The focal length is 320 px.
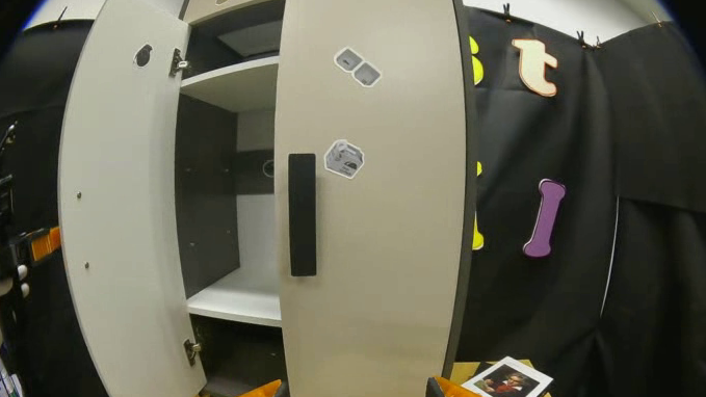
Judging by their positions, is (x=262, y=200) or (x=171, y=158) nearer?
(x=171, y=158)

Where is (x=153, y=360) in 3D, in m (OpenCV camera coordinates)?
(-0.370, 0.300, 0.406)

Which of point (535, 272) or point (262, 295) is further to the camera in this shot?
point (535, 272)

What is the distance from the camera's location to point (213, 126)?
624 mm

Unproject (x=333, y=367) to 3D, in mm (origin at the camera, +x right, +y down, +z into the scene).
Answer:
(-29, 278, 401)

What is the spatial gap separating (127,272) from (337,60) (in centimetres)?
49.7

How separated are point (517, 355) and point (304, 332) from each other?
1.00 meters

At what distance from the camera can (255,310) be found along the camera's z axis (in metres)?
0.48

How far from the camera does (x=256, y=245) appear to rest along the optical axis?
0.72 metres

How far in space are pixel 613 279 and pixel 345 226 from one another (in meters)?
1.15

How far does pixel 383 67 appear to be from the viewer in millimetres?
404

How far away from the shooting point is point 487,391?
0.49 meters

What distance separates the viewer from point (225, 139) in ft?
2.20

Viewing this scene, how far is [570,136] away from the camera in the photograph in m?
0.93

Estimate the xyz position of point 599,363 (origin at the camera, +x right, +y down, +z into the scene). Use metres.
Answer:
(1.023, 0.641, 0.774)

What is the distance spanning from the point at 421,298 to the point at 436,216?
13.2cm

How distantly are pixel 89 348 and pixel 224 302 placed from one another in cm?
28.5

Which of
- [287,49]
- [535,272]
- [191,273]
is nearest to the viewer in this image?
[287,49]

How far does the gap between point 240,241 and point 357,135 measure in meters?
0.47

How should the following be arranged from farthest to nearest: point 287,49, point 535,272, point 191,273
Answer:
point 535,272 → point 191,273 → point 287,49

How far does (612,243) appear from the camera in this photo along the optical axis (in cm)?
89.1

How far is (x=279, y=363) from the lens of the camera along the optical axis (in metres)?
0.59

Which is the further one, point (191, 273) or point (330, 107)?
point (191, 273)
